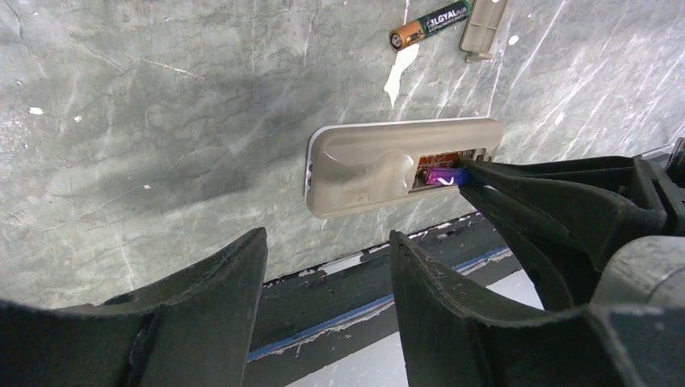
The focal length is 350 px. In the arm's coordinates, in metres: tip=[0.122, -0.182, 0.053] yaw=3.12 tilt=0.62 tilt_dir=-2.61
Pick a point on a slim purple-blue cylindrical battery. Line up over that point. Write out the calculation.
Slim purple-blue cylindrical battery: at (439, 176)
Going straight down, the gripper lands at: (285, 187)
Error right in the picture: about 0.083 m
Error up in the picture: about -0.004 m
Picture right, in the arm's axes = (cos(yaw), sin(yaw)) = (cos(3.12), sin(3.12)) = (-1.000, 0.022)
Picture up, in the arm's axes = (-sin(yaw), cos(yaw)) = (-0.022, -1.000)
Move = error right * picture right + error up * picture up = 0.083 * (-1.000, 0.022) + (-0.004) * (-0.022, -1.000) = (-0.083, 0.006) m
New position = tip + move = (0.122, -0.182) + (-0.083, 0.006) = (0.039, -0.176) m
Length of the move = sqrt((-0.083)^2 + 0.006^2) = 0.083 m
Already lined up (within 0.02 m)? 0.083 >= 0.02, so no
